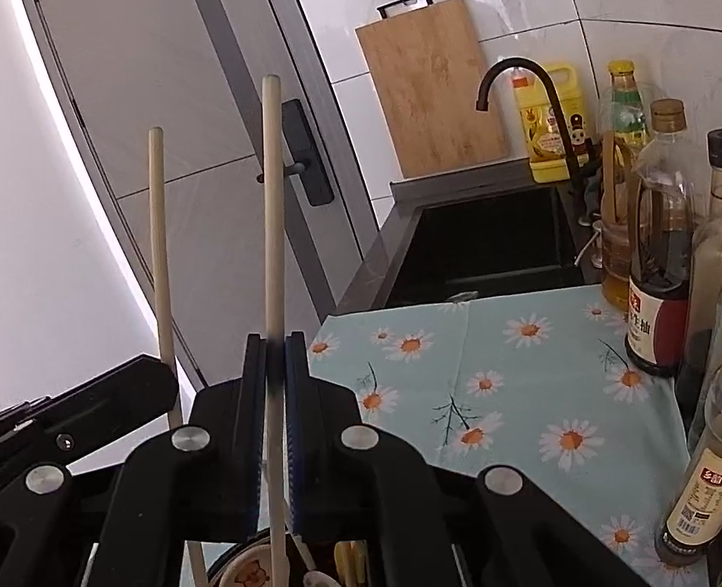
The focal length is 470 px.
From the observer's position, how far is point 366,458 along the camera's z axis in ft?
0.260

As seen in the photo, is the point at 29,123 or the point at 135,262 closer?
the point at 29,123

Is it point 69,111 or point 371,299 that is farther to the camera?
point 69,111

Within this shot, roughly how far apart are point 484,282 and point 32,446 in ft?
3.364

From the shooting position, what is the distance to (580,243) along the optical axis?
68.8 centimetres

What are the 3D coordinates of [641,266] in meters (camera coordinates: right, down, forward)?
(0.273, -0.016, 0.389)

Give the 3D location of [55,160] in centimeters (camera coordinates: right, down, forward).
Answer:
(-102.6, -43.7, 128.5)

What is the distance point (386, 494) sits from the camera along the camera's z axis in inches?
2.78

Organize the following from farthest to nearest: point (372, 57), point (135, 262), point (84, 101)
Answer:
point (135, 262) → point (84, 101) → point (372, 57)

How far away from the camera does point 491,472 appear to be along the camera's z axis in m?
0.077

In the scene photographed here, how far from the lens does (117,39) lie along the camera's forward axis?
108.4 cm

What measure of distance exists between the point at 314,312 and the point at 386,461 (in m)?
1.365

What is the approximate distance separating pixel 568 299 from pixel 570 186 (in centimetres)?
40.1

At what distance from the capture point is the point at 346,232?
4.086ft

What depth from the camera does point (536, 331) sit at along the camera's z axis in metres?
0.552

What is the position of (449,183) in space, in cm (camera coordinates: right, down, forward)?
(20.9, -24.8, 104.5)

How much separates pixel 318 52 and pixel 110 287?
1105mm

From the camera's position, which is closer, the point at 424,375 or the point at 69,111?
the point at 424,375

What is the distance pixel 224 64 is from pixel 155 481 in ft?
4.005

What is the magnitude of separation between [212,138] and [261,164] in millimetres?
164

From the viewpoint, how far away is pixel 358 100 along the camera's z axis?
1031mm

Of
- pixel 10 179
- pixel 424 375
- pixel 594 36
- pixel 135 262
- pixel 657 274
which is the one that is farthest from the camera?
pixel 135 262

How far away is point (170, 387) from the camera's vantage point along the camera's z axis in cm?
13.5
